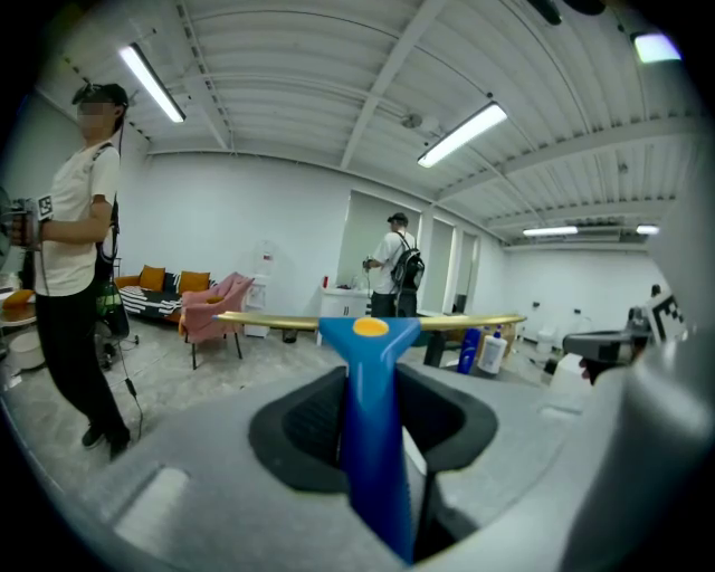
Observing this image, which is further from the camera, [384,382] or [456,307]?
[456,307]

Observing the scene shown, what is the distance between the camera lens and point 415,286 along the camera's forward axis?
1.77 metres

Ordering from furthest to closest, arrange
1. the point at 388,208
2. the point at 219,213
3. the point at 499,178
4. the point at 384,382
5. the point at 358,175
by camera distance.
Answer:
the point at 388,208, the point at 358,175, the point at 219,213, the point at 499,178, the point at 384,382

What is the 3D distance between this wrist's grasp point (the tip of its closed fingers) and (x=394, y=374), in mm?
28

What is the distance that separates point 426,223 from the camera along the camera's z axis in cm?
313.6

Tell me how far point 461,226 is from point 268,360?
4328 millimetres

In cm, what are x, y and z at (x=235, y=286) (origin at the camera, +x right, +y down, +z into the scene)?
(-144.8, 2.5, 161.6)

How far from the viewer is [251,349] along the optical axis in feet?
5.43

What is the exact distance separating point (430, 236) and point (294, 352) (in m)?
3.09

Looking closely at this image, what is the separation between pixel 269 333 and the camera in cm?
214.4

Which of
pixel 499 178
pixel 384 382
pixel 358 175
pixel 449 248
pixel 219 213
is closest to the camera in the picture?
pixel 384 382

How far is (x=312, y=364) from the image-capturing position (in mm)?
1660

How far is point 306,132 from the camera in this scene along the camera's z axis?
1698 mm

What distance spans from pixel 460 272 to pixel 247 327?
4.28 meters

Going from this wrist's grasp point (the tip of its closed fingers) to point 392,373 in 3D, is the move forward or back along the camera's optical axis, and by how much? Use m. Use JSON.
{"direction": "back", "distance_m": 0.027}

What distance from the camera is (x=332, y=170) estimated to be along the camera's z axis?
7.938 ft

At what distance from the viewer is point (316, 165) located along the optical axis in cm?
232.4

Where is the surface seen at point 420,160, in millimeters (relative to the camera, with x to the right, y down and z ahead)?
(662, -1478, 1690)

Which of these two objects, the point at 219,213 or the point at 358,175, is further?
the point at 358,175

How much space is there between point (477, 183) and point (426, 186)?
950mm

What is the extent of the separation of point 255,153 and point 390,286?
8.832 ft

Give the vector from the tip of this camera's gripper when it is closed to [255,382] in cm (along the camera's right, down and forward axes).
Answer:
(-93.5, 78.1, 105.3)

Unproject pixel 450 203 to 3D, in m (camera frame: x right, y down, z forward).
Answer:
(1.715, -1.610, 2.976)

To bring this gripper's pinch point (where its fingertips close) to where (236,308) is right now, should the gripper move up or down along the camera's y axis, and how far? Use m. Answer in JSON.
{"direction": "down", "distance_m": 0.190}

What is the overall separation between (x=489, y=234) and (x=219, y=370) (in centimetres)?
572.3

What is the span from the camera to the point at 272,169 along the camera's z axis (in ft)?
6.87

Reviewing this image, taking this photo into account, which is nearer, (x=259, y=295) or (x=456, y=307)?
(x=259, y=295)
